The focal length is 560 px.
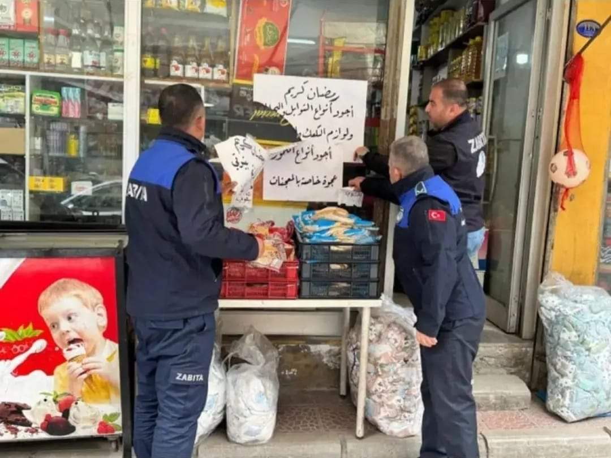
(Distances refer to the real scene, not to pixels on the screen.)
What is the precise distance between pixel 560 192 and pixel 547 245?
1.17 ft

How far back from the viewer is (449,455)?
267cm

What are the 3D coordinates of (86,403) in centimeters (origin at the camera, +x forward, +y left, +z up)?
(274, 107, -85)

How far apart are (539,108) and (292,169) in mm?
1728

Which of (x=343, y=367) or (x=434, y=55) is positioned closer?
(x=343, y=367)

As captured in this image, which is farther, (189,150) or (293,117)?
(293,117)

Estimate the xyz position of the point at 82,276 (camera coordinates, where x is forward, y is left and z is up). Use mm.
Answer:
(2576, 1025, -220)

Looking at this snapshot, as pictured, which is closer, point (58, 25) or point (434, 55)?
point (58, 25)

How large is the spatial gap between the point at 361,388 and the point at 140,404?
1.14 m

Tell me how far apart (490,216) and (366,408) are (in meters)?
2.08

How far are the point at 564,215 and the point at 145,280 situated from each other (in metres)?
2.69

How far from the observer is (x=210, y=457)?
9.43 ft

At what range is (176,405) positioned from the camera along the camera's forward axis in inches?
92.0

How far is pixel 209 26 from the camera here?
337cm

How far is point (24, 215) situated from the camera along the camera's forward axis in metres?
3.34

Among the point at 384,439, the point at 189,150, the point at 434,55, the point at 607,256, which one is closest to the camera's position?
the point at 189,150

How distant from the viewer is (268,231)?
300cm

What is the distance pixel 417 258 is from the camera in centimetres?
260

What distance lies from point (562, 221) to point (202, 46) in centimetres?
253

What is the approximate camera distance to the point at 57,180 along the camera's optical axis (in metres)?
3.36

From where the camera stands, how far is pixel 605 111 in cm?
355

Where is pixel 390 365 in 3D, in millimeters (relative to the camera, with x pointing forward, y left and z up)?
(3045, -459, -742)

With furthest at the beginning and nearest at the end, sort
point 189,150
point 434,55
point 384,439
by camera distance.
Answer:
point 434,55 > point 384,439 > point 189,150
